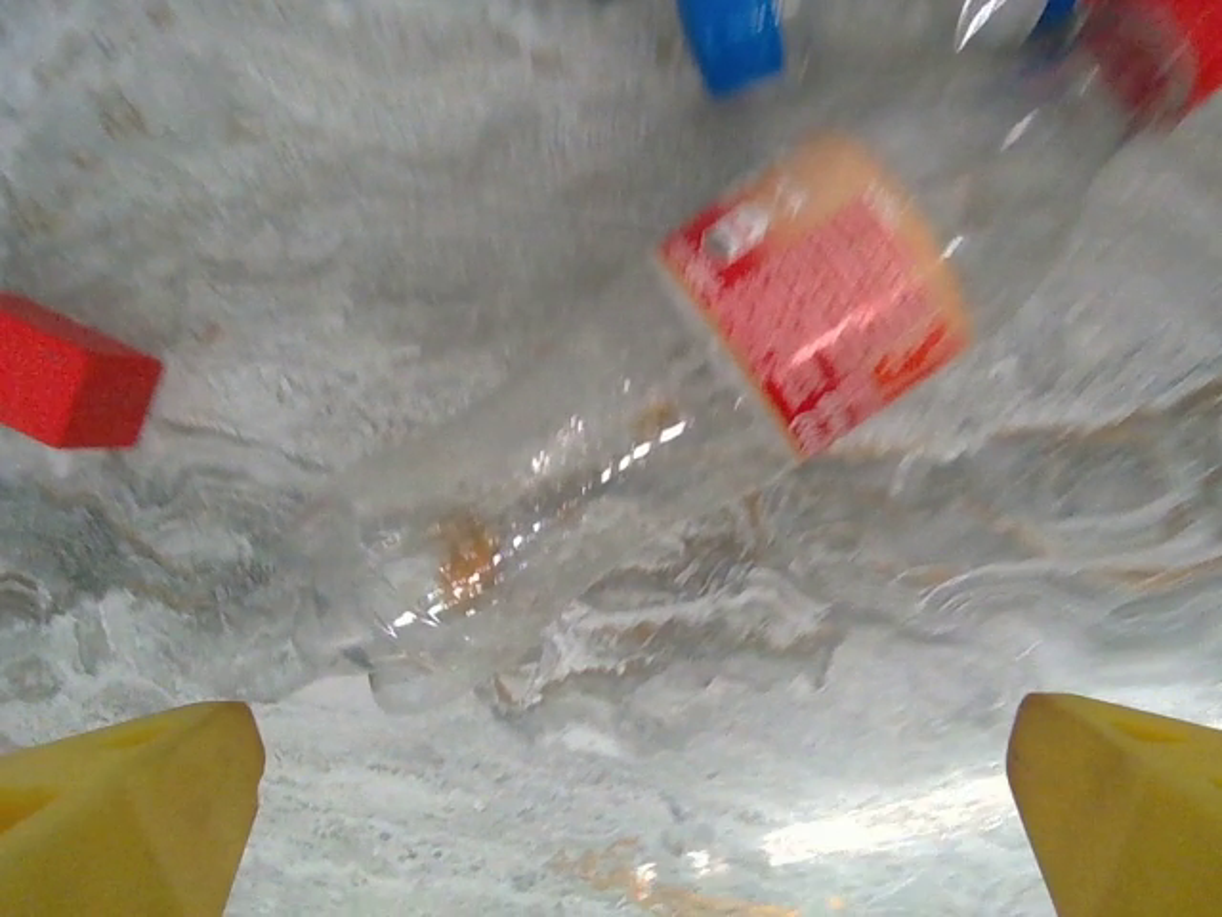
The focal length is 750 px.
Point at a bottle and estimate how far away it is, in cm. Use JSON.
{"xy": [821, 287], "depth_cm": 14.6}
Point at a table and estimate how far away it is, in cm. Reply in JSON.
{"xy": [287, 172], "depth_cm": 22.6}
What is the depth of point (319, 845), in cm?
23.2
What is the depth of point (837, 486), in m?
0.206
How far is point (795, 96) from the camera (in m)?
0.204
